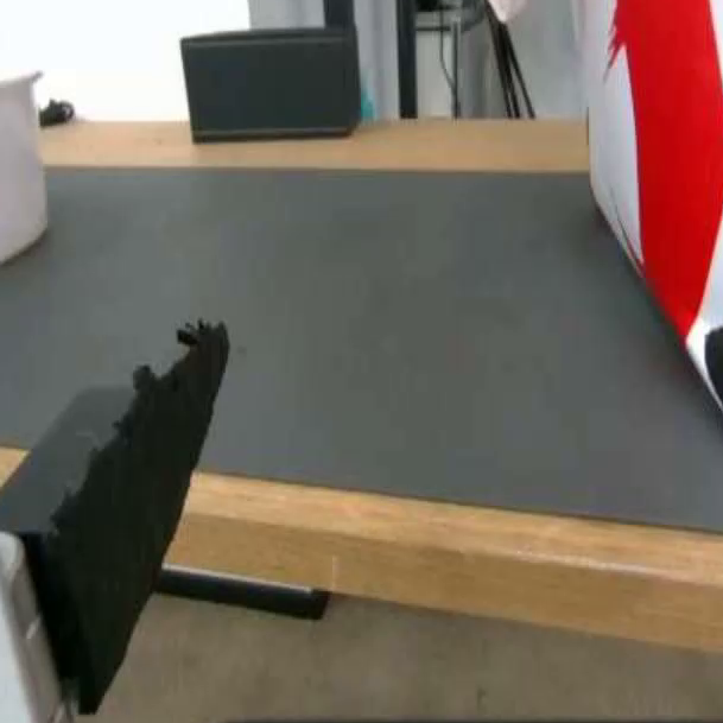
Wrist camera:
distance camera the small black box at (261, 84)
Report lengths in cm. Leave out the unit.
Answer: 70.2
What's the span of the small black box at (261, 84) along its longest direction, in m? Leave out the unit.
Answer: 0.212
